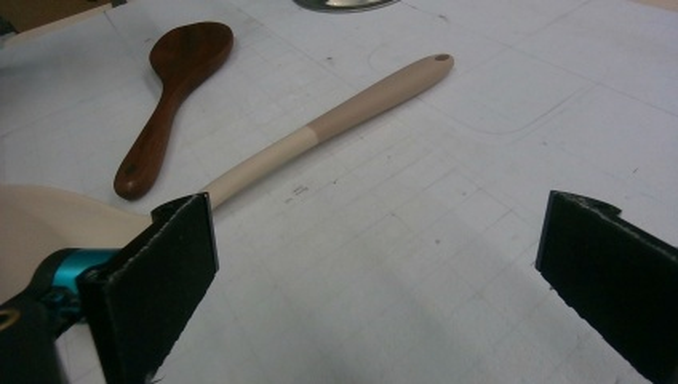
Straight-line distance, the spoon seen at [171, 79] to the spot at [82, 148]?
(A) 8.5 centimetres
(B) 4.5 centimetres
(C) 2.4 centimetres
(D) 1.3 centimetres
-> A
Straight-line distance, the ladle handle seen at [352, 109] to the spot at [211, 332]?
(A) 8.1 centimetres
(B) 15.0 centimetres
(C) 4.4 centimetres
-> B
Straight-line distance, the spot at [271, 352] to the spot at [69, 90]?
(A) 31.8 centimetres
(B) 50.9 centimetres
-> A
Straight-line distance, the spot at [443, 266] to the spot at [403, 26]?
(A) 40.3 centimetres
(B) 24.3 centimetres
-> B
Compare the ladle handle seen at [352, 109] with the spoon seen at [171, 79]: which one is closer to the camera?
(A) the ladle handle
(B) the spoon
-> A
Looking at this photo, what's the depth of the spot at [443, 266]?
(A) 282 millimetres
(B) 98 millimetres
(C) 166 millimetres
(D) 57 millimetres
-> C
